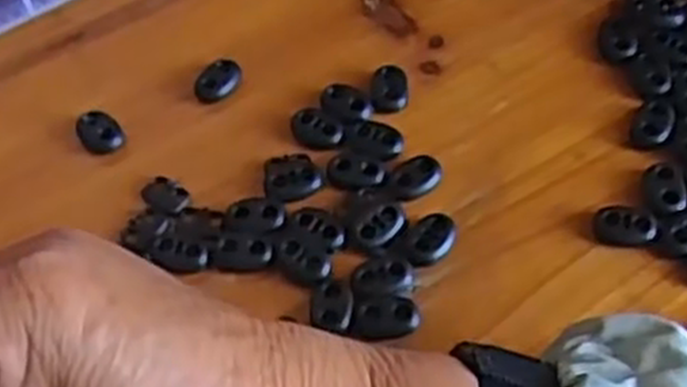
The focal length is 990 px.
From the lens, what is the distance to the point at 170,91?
410 mm

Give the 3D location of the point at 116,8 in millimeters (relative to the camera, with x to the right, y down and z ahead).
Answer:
(-101, -82, 441)

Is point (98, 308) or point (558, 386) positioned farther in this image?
point (558, 386)

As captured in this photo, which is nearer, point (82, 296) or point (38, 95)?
point (82, 296)

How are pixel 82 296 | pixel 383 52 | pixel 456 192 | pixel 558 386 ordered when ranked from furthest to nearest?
1. pixel 383 52
2. pixel 456 192
3. pixel 558 386
4. pixel 82 296

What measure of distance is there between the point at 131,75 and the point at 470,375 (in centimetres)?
23.6

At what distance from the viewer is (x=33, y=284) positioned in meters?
0.207

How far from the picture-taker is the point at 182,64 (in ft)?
1.372

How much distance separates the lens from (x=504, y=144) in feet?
1.248

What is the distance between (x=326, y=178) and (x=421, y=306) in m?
0.064

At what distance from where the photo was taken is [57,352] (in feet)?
0.667

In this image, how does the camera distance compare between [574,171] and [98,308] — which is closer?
[98,308]

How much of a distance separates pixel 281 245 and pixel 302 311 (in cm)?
2.7

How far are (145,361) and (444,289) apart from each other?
157mm

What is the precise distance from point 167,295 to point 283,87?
19.1 cm

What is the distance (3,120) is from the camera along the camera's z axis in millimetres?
410

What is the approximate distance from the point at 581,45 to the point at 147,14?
188 mm

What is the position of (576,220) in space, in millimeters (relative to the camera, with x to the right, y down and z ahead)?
(85, 10, 358)

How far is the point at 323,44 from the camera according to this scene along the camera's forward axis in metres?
0.416

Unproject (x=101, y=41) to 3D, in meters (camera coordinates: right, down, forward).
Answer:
(-0.105, -0.066, 0.431)

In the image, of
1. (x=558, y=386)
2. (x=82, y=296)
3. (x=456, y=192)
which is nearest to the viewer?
(x=82, y=296)

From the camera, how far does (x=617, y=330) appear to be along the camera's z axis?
10.35 inches

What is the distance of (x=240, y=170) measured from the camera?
380 mm
